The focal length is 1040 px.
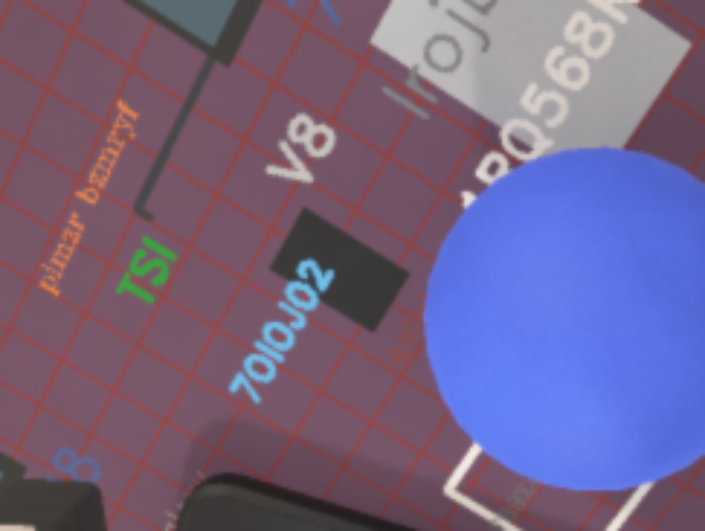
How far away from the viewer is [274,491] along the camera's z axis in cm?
20.3

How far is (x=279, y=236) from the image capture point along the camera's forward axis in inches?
7.66

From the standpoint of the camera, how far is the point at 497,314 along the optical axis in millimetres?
139

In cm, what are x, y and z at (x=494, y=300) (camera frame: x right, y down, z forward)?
(1.9, 0.5, 14.0)

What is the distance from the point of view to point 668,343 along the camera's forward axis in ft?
0.434

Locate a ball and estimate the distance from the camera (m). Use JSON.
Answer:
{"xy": [596, 320], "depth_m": 0.133}

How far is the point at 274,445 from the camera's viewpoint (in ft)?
0.674

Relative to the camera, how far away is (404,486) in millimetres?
202

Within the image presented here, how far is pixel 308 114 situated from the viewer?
0.616 ft

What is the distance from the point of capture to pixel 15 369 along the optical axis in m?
0.213
